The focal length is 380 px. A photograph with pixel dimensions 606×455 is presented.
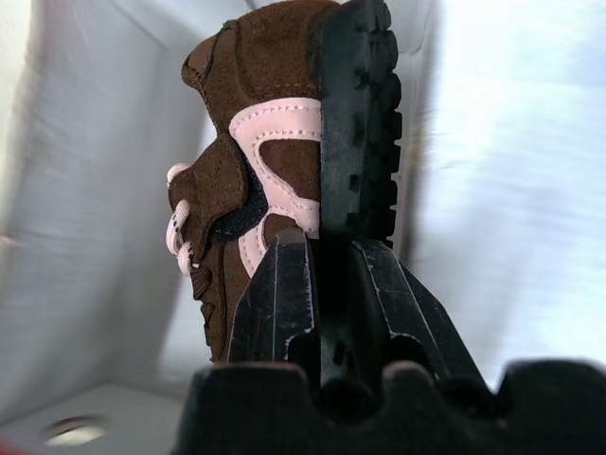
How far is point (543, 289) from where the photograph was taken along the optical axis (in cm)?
16.6

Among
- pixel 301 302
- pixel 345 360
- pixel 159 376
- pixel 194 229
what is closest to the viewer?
pixel 301 302

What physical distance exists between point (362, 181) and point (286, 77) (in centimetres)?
3.7

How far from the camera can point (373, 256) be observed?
8.4 cm

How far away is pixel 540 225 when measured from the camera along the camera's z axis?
0.169 m

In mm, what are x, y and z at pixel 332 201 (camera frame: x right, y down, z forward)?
(9, -6, 97)

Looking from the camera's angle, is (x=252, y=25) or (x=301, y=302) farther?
(x=252, y=25)

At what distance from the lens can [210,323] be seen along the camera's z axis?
0.502ft

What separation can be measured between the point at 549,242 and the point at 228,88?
0.502 feet

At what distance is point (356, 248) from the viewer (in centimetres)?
8.9

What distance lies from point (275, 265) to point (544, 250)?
0.147 metres

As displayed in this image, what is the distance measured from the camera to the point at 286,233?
0.095m

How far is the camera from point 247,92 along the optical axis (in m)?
0.114

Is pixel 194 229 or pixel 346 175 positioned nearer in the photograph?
pixel 346 175

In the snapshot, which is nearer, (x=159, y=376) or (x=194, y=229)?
(x=194, y=229)

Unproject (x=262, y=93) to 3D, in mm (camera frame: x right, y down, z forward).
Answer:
(-11, -39, 110)

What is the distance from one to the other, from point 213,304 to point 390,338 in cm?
9.8

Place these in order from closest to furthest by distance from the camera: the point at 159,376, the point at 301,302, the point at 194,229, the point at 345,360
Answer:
the point at 301,302, the point at 345,360, the point at 194,229, the point at 159,376

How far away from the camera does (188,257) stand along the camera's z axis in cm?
15.1

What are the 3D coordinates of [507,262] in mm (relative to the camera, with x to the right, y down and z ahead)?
(94, 17, 168)

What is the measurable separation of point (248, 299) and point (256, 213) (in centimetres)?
5.3

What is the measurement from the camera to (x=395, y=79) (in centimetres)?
10.6

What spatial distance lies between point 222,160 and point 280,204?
35 millimetres
